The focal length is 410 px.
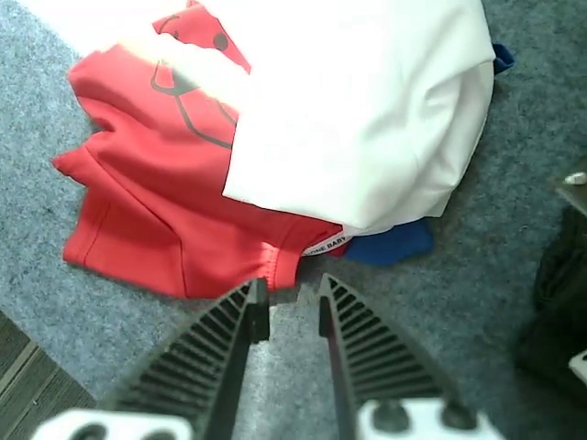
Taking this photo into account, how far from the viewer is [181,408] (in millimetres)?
80

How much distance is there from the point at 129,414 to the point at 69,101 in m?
0.296

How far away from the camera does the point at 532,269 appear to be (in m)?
0.254

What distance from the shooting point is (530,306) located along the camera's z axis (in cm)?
25.2

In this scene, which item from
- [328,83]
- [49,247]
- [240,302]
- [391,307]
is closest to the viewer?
[240,302]

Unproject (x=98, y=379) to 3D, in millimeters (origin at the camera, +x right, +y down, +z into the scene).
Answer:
(-131, 108, 282)

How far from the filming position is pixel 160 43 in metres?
0.245

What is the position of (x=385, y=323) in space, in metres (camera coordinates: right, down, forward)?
(0.024, 0.026, 0.105)

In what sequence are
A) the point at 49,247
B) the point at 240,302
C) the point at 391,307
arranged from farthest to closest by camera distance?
the point at 49,247, the point at 391,307, the point at 240,302

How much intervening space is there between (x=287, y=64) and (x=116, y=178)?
121 mm

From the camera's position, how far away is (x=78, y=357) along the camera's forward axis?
0.285m

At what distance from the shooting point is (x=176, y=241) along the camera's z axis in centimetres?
25.6

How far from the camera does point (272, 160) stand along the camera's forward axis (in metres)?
0.209

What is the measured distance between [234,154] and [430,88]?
103 millimetres

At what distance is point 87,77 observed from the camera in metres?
0.260

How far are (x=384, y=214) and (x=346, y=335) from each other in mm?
110

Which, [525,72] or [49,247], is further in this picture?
[49,247]

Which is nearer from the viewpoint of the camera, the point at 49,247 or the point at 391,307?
the point at 391,307

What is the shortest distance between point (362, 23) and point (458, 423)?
0.186m

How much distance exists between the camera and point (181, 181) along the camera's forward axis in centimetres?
23.5

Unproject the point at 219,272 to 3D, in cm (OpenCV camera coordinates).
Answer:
(-4.3, 3.1, 24.8)

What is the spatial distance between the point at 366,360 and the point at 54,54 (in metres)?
0.335

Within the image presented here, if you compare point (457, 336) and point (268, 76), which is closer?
point (268, 76)
